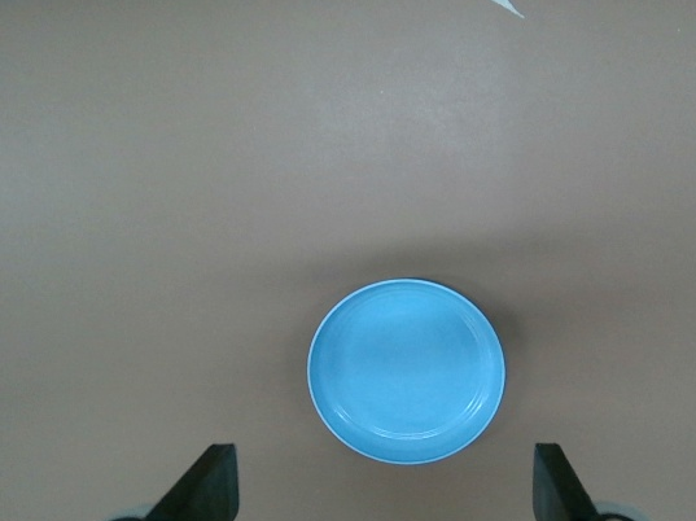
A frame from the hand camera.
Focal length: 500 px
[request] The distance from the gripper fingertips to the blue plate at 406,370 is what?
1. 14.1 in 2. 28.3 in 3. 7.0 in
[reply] 1
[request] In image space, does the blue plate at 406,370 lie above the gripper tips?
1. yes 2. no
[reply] 1
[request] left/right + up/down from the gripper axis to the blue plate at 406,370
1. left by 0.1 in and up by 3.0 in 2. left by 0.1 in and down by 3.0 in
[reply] 2
